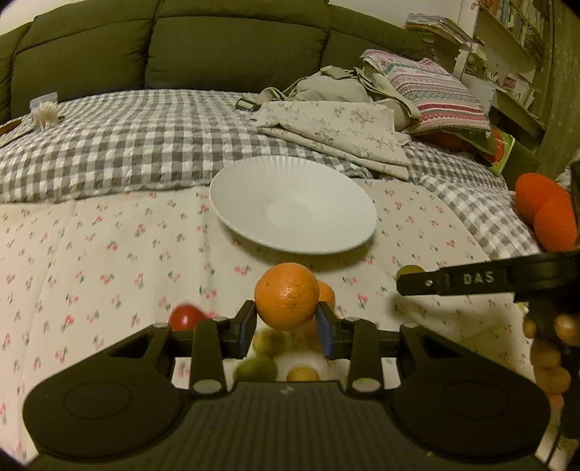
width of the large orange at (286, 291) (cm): 4
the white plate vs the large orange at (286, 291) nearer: large orange
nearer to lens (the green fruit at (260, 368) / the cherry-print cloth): green fruit
